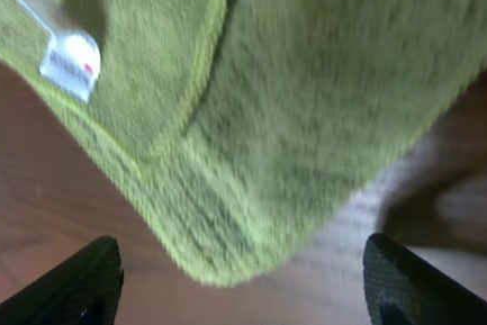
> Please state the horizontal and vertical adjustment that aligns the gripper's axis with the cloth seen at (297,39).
Right by 15 mm / up by 54 mm
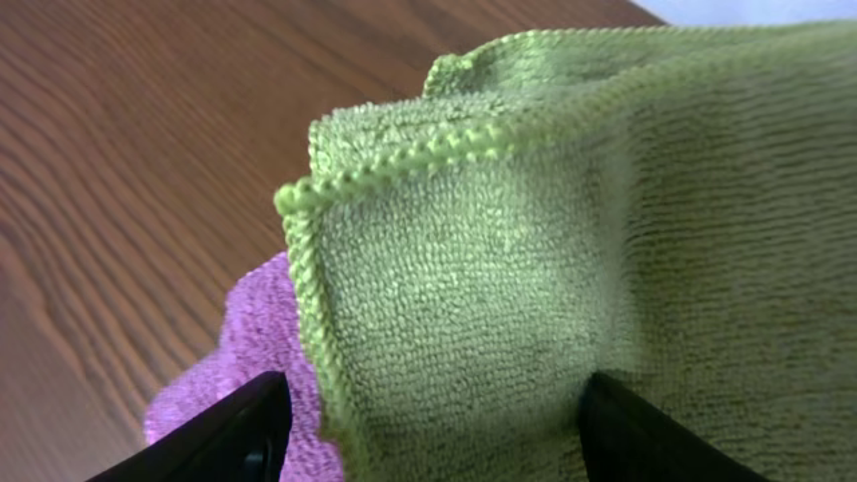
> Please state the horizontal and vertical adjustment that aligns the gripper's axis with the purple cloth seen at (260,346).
Left by 40 mm / up by 5 mm
